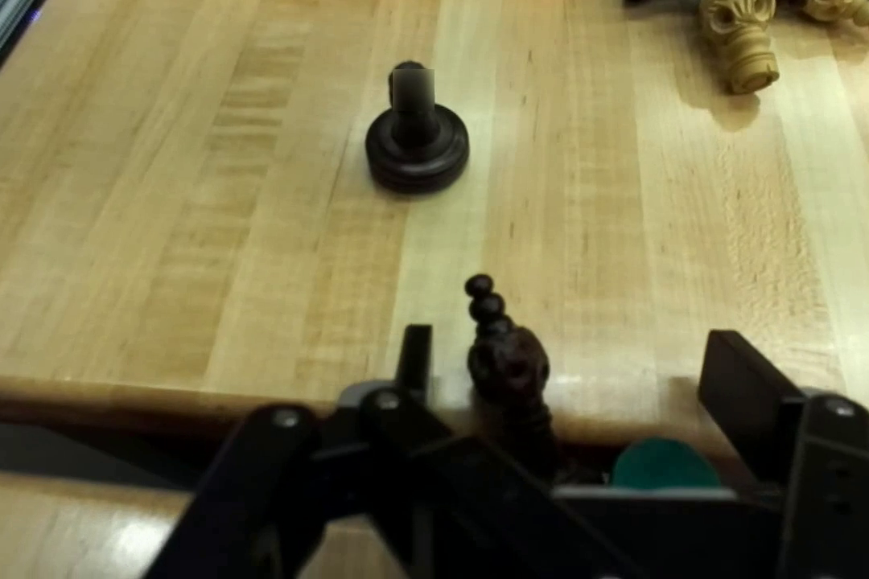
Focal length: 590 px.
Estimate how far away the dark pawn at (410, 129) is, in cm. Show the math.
Actual size: about 3.5 cm
Opposite edges: (377, 116), (469, 152)
Apparent size = sqrt((469 - 377)^2 + (152 - 116)^2) = 99 px
Distance from the camera = focal length * actual size / apparent size = 590 * 3.5 / 99 = 20.9 cm
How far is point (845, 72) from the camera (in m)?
0.228
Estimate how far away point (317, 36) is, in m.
0.246
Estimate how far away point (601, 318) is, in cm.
18.3
